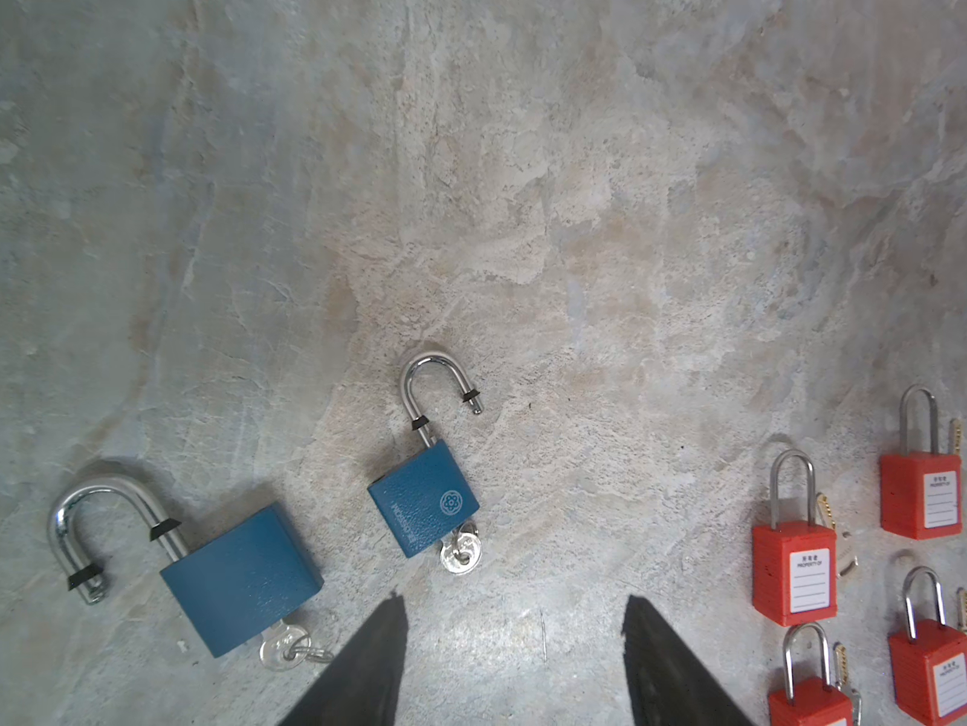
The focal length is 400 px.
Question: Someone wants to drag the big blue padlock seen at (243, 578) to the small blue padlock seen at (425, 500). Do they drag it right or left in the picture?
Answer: right

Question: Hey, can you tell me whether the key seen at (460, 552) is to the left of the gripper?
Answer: Yep.

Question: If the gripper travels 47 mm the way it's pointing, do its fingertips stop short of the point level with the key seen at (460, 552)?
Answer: Yep.

